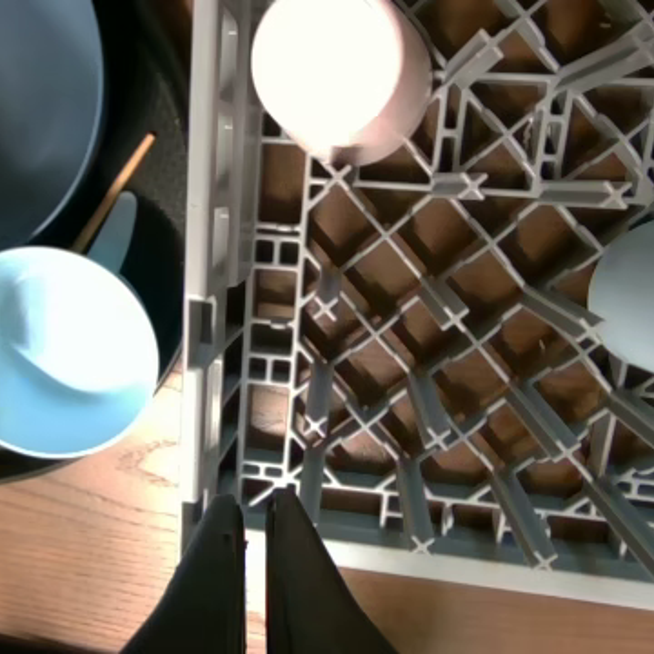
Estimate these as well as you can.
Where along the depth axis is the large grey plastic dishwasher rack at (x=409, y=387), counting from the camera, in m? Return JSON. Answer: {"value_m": 0.315}
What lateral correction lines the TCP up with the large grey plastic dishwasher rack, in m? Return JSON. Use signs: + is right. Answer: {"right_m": 0.080}
